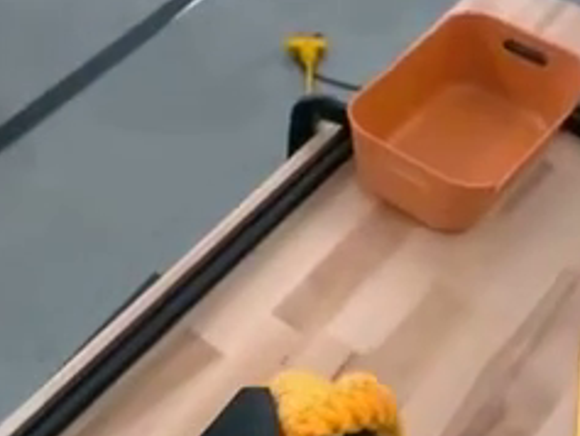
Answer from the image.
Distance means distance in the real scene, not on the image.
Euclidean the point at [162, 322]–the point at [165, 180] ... 1.3 meters.
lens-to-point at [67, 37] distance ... 2.2 meters.
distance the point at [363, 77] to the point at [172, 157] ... 0.6 meters.
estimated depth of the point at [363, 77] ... 2.1 meters.
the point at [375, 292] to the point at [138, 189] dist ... 1.3 meters.
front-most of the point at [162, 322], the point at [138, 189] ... The point at [162, 322].
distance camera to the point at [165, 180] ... 1.9 meters.
